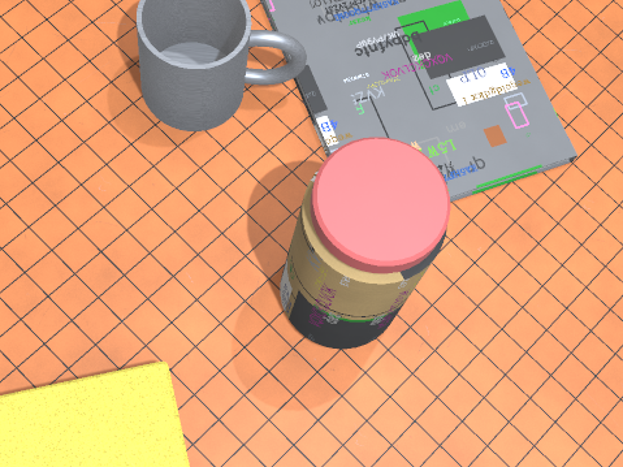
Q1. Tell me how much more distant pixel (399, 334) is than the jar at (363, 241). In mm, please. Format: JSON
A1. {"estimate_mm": 143}

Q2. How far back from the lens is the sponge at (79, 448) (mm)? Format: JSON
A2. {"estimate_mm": 552}

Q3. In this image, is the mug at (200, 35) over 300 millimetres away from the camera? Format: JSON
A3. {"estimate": true}

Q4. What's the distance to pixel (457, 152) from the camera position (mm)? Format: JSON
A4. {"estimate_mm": 669}

